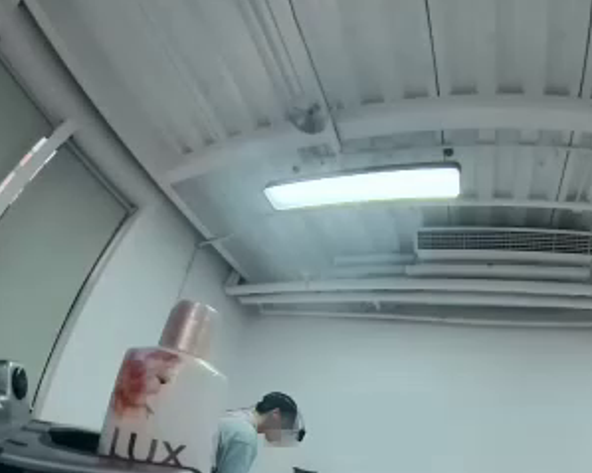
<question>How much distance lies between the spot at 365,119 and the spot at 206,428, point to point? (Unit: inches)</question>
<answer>66.5</answer>
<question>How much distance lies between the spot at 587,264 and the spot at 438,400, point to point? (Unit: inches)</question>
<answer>62.1</answer>
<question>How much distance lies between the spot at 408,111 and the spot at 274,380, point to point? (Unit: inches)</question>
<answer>99.8</answer>
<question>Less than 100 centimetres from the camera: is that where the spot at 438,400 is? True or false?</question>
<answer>False</answer>
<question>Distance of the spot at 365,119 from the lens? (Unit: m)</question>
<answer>1.624</answer>
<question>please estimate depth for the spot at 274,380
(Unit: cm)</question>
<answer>277.9</answer>
